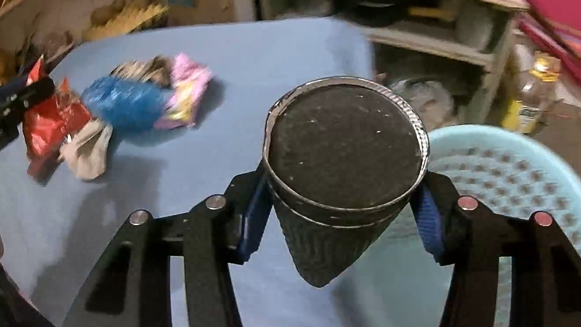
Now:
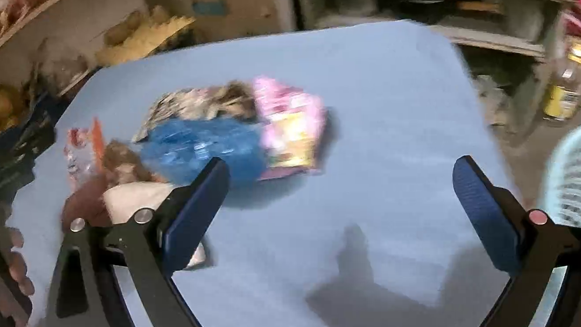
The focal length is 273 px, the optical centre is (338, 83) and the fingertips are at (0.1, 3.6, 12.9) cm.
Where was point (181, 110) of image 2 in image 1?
[125, 77]
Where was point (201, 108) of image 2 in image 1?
[138, 76]
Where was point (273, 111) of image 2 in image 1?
[178, 80]
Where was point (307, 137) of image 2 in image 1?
[191, 99]
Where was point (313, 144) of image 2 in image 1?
[193, 105]
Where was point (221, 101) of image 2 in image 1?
[150, 71]
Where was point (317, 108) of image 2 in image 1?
[205, 79]
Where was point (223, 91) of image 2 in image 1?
[151, 62]
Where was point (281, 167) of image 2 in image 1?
[169, 120]
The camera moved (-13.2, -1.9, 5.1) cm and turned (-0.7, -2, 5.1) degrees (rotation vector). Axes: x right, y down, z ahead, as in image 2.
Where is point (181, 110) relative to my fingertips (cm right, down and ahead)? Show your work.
Same point in image 1: (125, 77)
Lens distortion: too large to triangulate
Depth by eye ≈ 30.0 cm
Right of the camera ≈ -19.6 cm
Down from the camera ≈ 3.4 cm
Offset = (right, down, depth) − fingertips = (-19.6, 3.4, 30.0) − (0.1, 3.6, 12.9) = (-19.7, -0.2, 17.1) cm
Between the fingers? no
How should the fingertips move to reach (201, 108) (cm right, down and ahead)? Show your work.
Same point in image 1: (138, 76)
Lens distortion: too large to triangulate
Depth by eye ≈ 30.4 cm
Right of the camera ≈ -16.8 cm
Down from the camera ≈ 3.1 cm
Offset = (right, down, depth) − fingertips = (-16.8, 3.1, 30.4) − (0.1, 3.6, 12.9) = (-16.9, -0.5, 17.5) cm
Between the fingers? no
